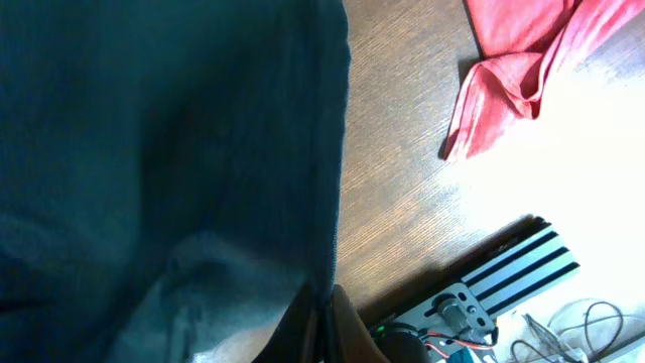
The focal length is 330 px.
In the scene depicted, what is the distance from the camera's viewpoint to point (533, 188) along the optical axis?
0.325 m

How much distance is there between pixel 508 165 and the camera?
32.2 centimetres

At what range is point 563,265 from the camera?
0.327m

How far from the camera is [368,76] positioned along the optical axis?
0.319m

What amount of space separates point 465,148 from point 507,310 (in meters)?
0.177

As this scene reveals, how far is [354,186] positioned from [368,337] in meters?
0.283

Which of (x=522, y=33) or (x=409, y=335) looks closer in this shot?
(x=522, y=33)

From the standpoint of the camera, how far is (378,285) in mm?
365

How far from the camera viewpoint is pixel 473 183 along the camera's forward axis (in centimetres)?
33.0

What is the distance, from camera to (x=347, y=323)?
0.222 feet

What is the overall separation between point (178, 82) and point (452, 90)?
0.257 metres

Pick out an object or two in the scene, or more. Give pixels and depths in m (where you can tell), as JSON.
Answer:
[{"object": "metal rail", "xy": [504, 272], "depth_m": 0.331}, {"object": "hem", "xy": [336, 151]}, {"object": "red-orange T-shirt", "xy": [514, 50], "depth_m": 0.294}]

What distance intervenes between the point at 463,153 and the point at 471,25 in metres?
0.118

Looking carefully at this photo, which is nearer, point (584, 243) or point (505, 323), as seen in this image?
point (584, 243)

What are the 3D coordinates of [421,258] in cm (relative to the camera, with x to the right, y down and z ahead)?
(11.0, 8.5, 35.3)

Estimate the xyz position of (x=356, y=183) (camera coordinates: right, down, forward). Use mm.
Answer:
(38, 3, 342)

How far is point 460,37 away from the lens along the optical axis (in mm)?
303
